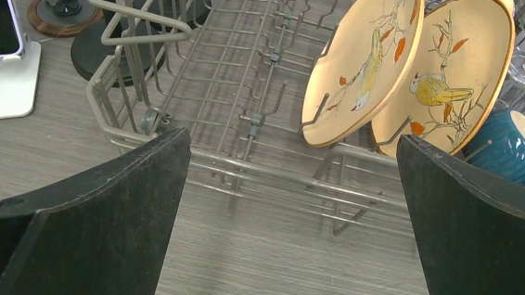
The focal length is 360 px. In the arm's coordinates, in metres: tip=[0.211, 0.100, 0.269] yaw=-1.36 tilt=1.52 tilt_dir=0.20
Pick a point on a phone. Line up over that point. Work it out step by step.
Phone: pixel (11, 34)
Going straight down, the gripper lands at: (244, 270)
Error right in the picture ~ -0.259 m
Error up in the picture ~ 0.193 m
Picture right, in the arm's axes = (cos(yaw), sin(yaw)) = (cos(-1.36), sin(-1.36)) = (0.209, -0.978)
Picture up, in the arm's axes = (-sin(yaw), cos(yaw)) = (0.978, 0.209)
Move = error right * picture right + error up * picture up = -0.259 * (0.209, -0.978) + 0.193 * (0.978, 0.209) = (0.135, 0.294) m
Target = tip + move = (0.211, 0.100) + (0.135, 0.294) = (0.346, 0.394) m
Length of the move = sqrt(0.135**2 + 0.294**2) = 0.324 m
Lined up before the move (within 0.02 m)? 0.324 >= 0.02, so no
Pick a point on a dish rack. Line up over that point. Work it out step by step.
Dish rack: pixel (229, 83)
Going straight down, the gripper lands at: (244, 270)
Error right in the picture ~ -0.041 m
Error up in the picture ~ 0.221 m
Picture right, in the arm's axes = (cos(yaw), sin(yaw)) = (cos(-1.36), sin(-1.36)) = (0.209, -0.978)
Picture up, in the arm's axes = (-sin(yaw), cos(yaw)) = (0.978, 0.209)
Move = error right * picture right + error up * picture up = -0.041 * (0.209, -0.978) + 0.221 * (0.978, 0.209) = (0.208, 0.086) m
Target = tip + move = (0.211, 0.100) + (0.208, 0.086) = (0.419, 0.186) m
Length of the move = sqrt(0.208**2 + 0.086**2) = 0.225 m
Lined up before the move (within 0.02 m)? 0.225 >= 0.02, so no
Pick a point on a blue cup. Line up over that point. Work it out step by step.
Blue cup: pixel (520, 153)
Going straight down, the gripper lands at: (244, 270)
Error right in the picture ~ 0.258 m
Error up in the picture ~ 0.095 m
Picture right, in the arm's axes = (cos(yaw), sin(yaw)) = (cos(-1.36), sin(-1.36)) = (0.209, -0.978)
Picture up, in the arm's axes = (-sin(yaw), cos(yaw)) = (0.978, 0.209)
Move = error right * picture right + error up * picture up = 0.258 * (0.209, -0.978) + 0.095 * (0.978, 0.209) = (0.147, -0.232) m
Target = tip + move = (0.211, 0.100) + (0.147, -0.232) = (0.358, -0.132) m
Length of the move = sqrt(0.147**2 + (-0.232)**2) = 0.275 m
Lined up before the move (within 0.02 m)? 0.275 >= 0.02, so no
